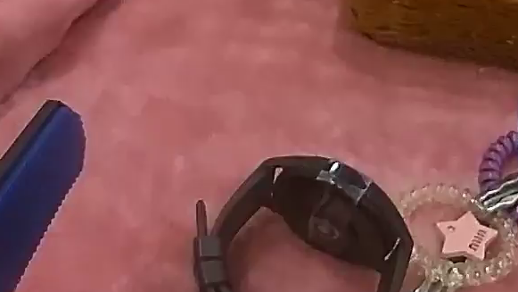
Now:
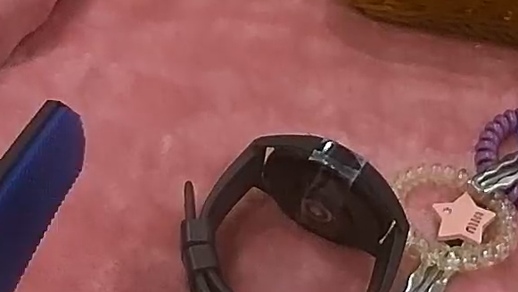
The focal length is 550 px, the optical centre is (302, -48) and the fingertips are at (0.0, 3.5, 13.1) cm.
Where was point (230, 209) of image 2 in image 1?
[240, 227]
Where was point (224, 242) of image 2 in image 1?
[235, 258]
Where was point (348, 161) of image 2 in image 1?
[354, 180]
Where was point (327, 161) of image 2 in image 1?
[334, 180]
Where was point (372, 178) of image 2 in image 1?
[377, 197]
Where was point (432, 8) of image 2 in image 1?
[437, 33]
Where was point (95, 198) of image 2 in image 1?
[109, 216]
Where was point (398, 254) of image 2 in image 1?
[402, 269]
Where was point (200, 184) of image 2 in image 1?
[211, 203]
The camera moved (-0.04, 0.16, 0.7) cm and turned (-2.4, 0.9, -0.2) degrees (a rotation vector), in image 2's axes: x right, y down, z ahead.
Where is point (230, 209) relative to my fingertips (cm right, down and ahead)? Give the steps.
Match in image 1: (240, 227)
Lens distortion: too large to triangulate
Depth ≈ 15.5 cm
Right of the camera ≈ -2.2 cm
Down from the camera ≈ 7.9 cm
Offset = (right, down, depth) − fingertips = (-2.2, 7.9, 15.5) − (0.0, 3.5, 13.1) = (-2.2, 4.4, 2.4) cm
Between the fingers? no
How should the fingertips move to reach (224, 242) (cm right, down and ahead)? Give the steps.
Match in image 1: (235, 258)
Lens distortion: too large to triangulate
Depth ≈ 15.7 cm
Right of the camera ≈ -2.5 cm
Down from the camera ≈ 9.2 cm
Offset = (right, down, depth) − fingertips = (-2.5, 9.2, 15.7) − (0.0, 3.5, 13.1) = (-2.5, 5.7, 2.6) cm
Between the fingers? no
